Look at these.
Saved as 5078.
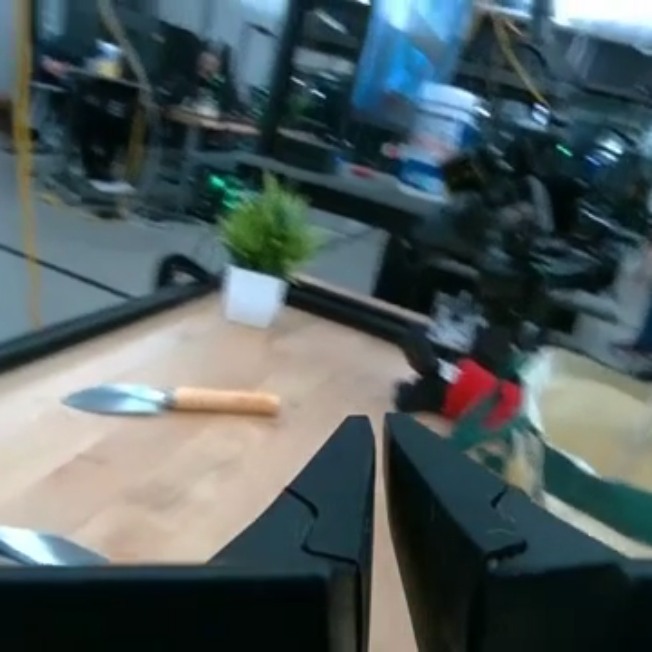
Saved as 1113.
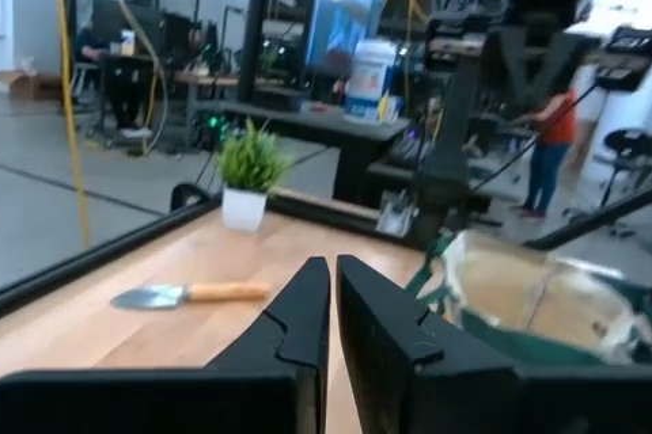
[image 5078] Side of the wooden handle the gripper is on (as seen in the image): right
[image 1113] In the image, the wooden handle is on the left.
